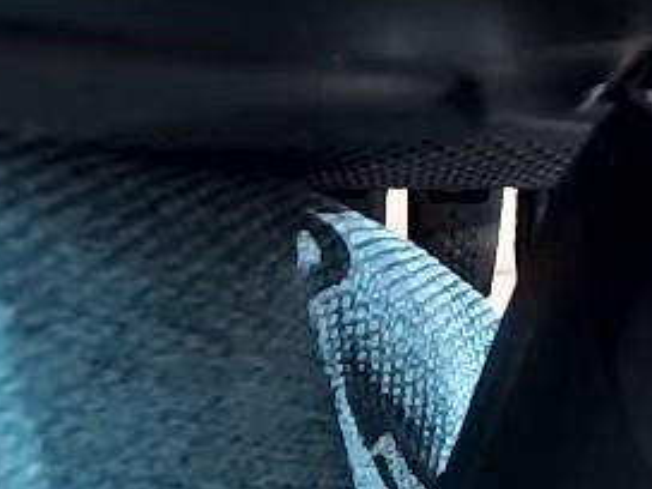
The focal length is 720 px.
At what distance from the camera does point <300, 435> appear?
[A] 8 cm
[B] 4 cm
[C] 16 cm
[A]
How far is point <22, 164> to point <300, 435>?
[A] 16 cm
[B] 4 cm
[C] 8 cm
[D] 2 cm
[B]
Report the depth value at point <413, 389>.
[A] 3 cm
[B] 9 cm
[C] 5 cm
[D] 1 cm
[B]
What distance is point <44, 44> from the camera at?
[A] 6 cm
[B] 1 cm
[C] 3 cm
[A]
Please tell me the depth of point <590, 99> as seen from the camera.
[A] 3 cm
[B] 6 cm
[B]
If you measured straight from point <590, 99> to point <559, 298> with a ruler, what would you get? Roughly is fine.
2 cm
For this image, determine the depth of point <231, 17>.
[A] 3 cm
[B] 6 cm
[B]
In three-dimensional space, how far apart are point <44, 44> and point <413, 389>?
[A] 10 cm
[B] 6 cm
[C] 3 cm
[B]
